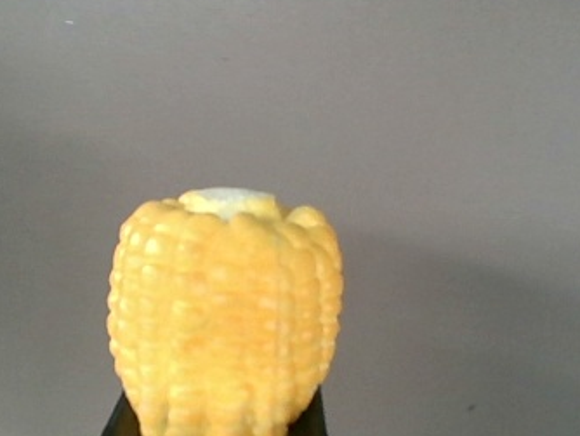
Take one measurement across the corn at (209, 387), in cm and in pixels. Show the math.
Physical span ≈ 3.9 cm
Opposite edges: (124, 387), (318, 387)
Span in pixels = 318 − 124 = 194 px
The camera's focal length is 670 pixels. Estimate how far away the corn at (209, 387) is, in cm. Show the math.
Depth = focal length × physical span / span in pixels = 670 × 3.9 / 194 = 13.5 cm
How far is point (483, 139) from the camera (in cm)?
31.8
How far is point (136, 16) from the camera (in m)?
0.328
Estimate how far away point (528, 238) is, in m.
0.321
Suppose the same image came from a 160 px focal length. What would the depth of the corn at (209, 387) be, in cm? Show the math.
Depth = focal length × physical span / span in pixels = 160 × 3.9 / 194 = 3.2 cm
